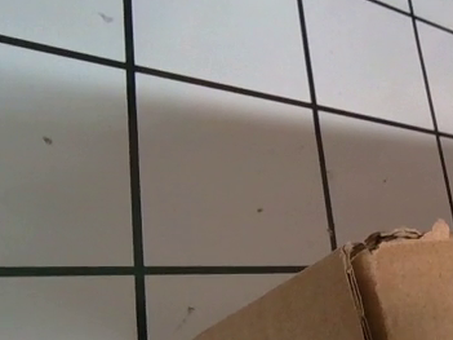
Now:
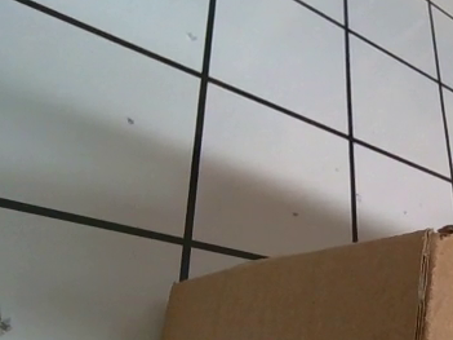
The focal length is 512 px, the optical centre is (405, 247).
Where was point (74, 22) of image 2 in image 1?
out of view
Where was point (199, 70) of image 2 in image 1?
[122, 59]
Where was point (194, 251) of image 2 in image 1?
[148, 279]
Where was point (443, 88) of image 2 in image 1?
[417, 22]
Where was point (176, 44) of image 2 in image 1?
[88, 32]
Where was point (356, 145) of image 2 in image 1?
[322, 113]
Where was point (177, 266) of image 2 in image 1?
[132, 305]
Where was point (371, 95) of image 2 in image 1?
[332, 47]
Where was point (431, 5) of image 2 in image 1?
out of view
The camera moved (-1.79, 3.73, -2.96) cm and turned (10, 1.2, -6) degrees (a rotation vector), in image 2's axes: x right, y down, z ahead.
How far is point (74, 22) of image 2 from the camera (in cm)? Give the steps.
Match in image 1: out of view, so can't triangulate
Depth ≈ 24.1 cm
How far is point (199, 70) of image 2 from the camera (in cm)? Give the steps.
Match in image 1: (122, 59)
Lens distortion: small
With the camera's turn undone = (122, 59) rotated by (-10, -1.2, 6) degrees = (139, 126)
Shift in x = 139 − 199 = -60 px
Pixels from centre = 139 − 405 = -266 px
Depth = (focal length × move right − pixels from centre × move ahead) / shift = (512 × (-1.79) − (-266) × (-2.96)) / (-60) = (-916.48 − 787.36) / (-60) = -1703.84 / (-60) = 28.4 cm
